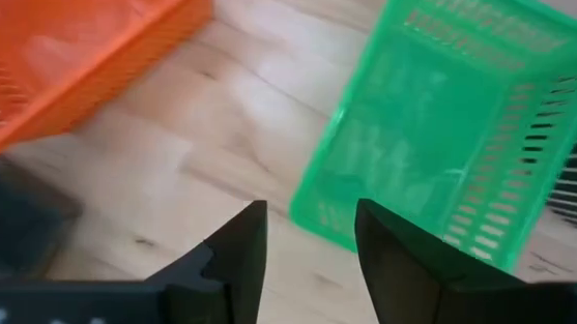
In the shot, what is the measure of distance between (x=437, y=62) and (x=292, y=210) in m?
0.135

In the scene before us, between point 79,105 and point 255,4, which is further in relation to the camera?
point 255,4

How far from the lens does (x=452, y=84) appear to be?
0.729 feet

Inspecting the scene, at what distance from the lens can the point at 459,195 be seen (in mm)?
221

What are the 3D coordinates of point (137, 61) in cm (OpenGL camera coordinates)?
(-8.7, 5.8, -19.0)

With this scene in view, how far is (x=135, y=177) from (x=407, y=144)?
0.586ft

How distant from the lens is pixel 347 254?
0.727ft

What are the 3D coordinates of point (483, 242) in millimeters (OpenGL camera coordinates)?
(113, -47, -198)

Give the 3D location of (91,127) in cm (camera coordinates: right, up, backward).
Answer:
(-13.0, 2.2, -21.6)

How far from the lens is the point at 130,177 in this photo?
0.712ft

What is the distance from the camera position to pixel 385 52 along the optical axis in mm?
220

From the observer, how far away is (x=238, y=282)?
0.067 m

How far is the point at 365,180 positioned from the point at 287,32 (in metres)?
0.110

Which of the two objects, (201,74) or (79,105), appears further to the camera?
(201,74)

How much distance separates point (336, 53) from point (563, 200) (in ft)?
0.552

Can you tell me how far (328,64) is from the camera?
0.728 feet

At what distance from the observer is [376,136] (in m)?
0.220

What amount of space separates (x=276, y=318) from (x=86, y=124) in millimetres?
178

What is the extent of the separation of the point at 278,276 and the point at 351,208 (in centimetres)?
6.5

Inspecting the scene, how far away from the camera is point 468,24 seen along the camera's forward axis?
19.6 cm
